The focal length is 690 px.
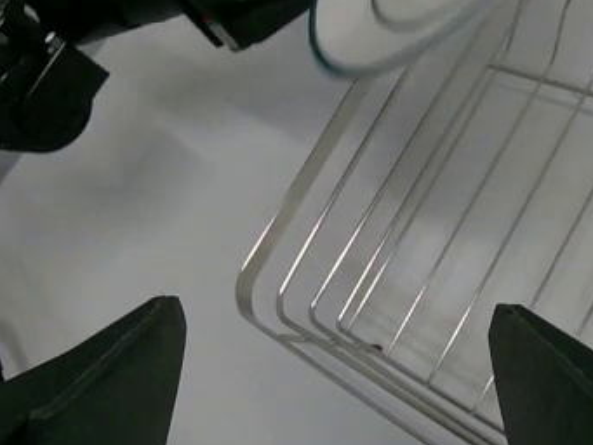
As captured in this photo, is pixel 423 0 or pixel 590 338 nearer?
pixel 423 0

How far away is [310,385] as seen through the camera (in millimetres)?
435

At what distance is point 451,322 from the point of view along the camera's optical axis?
404 millimetres

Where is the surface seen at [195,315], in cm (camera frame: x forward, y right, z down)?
(50.3, -7.3, 6.8)

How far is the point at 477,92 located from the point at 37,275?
1.315 ft

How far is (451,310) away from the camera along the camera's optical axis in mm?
406

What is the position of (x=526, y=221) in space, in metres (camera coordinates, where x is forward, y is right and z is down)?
(0.404, 0.138, -0.001)

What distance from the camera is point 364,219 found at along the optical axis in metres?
0.459

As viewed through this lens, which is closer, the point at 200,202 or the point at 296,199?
the point at 296,199

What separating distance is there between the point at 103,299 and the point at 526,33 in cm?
37.6

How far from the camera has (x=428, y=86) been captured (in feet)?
1.570

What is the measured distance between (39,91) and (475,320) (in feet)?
0.922

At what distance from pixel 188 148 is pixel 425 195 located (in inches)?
8.73

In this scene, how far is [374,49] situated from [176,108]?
0.356m

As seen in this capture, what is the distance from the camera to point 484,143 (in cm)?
43.9

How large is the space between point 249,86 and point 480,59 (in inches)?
7.65

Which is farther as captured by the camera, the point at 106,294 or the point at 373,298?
the point at 106,294

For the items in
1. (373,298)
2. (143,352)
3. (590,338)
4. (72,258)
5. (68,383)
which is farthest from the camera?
(72,258)

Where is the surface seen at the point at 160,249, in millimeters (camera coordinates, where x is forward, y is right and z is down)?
(546, -106, 21)

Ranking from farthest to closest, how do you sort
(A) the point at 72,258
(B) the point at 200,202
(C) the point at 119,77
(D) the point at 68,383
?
1. (C) the point at 119,77
2. (A) the point at 72,258
3. (B) the point at 200,202
4. (D) the point at 68,383

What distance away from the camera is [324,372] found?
1.423 feet

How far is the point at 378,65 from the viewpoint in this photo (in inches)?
10.64

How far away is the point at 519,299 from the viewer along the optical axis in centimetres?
38.8
